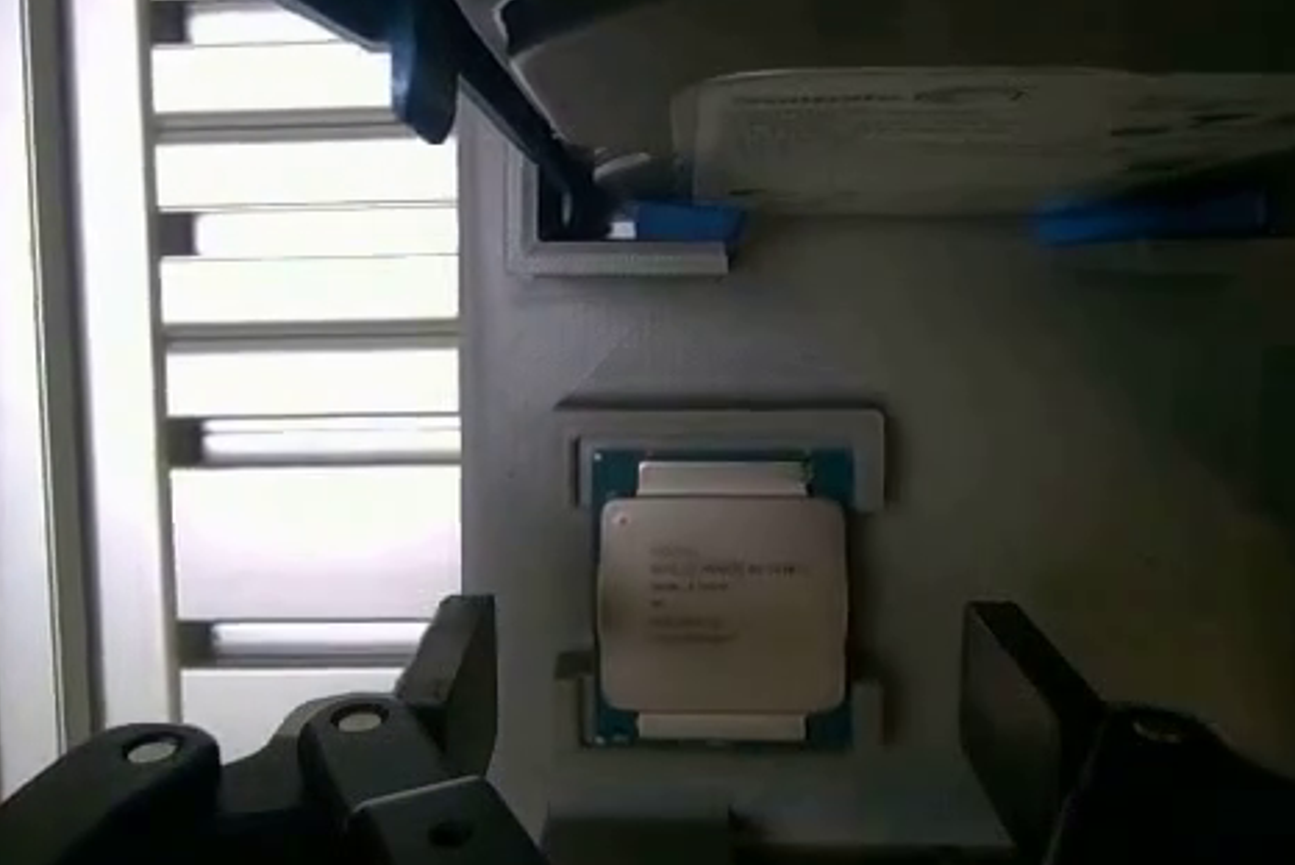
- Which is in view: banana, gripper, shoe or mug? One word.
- gripper
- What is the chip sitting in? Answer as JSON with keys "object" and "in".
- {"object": "chip", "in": "grey holder"}
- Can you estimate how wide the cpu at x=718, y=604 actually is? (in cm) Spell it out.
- four centimetres
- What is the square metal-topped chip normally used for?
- running a computer
